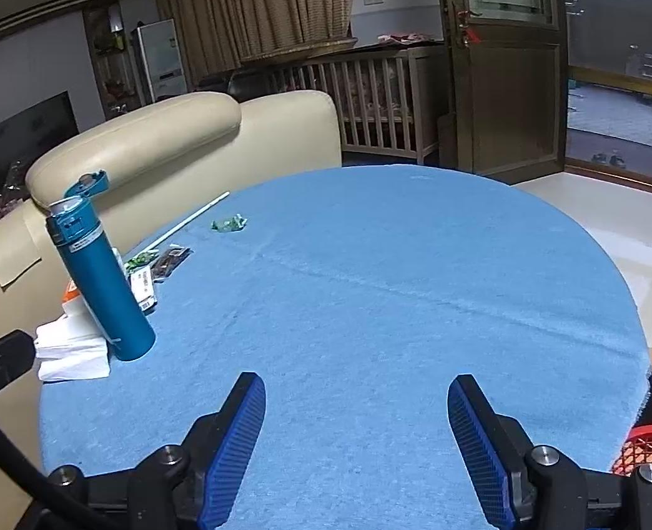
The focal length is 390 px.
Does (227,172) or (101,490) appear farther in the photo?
(227,172)

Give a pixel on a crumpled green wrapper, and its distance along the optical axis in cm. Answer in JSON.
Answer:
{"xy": [230, 225], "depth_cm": 71.6}

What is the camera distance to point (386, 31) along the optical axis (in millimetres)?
2462

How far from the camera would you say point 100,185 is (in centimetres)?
39.7

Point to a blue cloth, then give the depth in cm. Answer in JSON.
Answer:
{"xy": [378, 306], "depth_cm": 45.3}

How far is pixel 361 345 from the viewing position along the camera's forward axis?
1.325ft

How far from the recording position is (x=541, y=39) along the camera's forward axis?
1.663m

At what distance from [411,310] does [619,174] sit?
258.6cm

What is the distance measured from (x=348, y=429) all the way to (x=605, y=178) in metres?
2.660

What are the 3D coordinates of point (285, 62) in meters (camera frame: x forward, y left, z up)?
(2.354, 0.297, 1.376)

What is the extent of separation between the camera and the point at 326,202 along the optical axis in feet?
2.399

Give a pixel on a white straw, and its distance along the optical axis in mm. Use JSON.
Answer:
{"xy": [191, 218], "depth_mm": 791}

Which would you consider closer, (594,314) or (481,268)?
(594,314)

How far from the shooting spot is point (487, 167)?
2.001 meters

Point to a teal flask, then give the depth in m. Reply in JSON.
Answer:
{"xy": [103, 281], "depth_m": 0.392}

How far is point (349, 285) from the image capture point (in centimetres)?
49.8

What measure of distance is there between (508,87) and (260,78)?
183.8 cm

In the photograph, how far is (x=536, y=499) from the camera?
2.32 inches

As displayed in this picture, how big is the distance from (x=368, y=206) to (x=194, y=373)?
16.86 inches

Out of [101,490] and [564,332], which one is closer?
[101,490]

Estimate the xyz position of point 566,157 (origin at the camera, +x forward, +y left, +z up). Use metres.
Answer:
(2.258, -1.683, 0.783)
